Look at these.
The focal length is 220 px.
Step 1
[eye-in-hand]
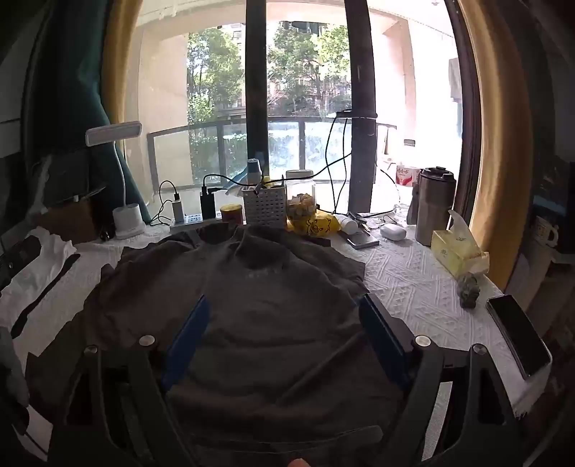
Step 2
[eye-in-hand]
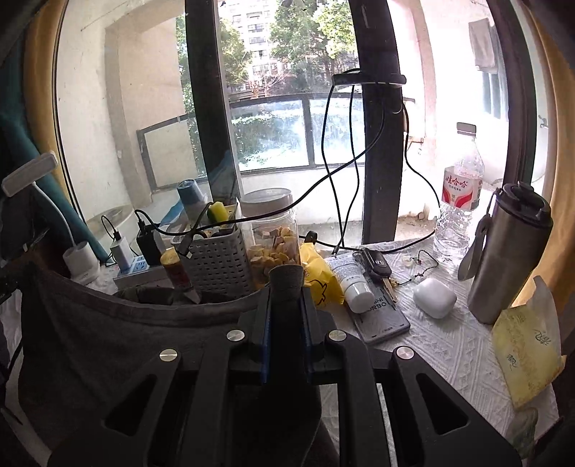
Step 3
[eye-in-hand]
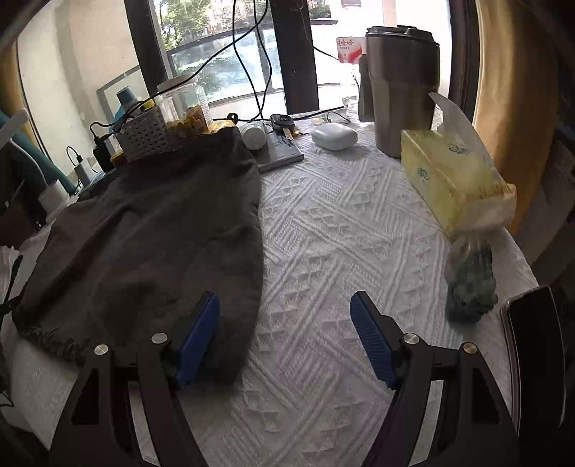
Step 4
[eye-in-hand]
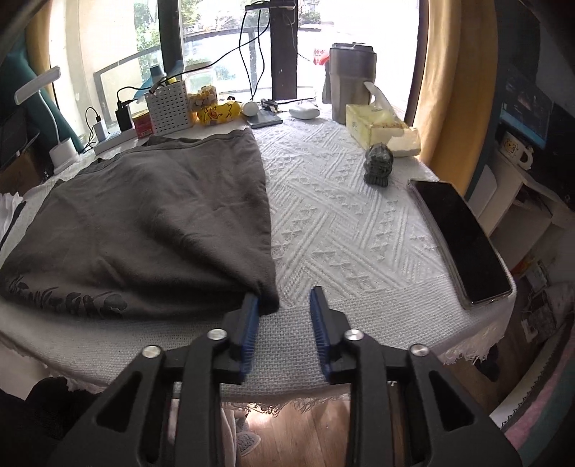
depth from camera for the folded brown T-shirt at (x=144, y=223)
about 19.7 centimeters
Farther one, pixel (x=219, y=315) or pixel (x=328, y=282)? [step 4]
pixel (x=328, y=282)
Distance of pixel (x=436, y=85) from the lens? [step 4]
about 32.1 centimeters
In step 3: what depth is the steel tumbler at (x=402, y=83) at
about 16.6 centimeters
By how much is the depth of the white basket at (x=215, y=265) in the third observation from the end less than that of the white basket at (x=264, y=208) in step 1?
21.7 centimeters
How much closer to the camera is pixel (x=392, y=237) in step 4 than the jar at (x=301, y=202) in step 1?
32.2 centimeters
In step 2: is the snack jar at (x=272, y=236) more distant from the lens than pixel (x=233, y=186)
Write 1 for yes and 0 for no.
0
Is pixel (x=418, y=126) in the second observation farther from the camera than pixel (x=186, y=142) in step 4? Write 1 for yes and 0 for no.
1
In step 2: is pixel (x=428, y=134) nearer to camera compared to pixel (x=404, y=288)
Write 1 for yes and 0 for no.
0
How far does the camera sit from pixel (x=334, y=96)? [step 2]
about 32.5 centimeters
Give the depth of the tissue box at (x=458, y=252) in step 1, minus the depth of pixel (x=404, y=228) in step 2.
-152.8 centimeters
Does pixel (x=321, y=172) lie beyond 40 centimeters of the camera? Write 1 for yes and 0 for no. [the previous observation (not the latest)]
0
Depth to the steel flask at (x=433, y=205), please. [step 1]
about 38.4 centimeters
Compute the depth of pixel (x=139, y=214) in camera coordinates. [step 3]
about 22.2 centimeters
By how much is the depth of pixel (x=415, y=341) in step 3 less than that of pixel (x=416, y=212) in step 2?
182.2 centimeters
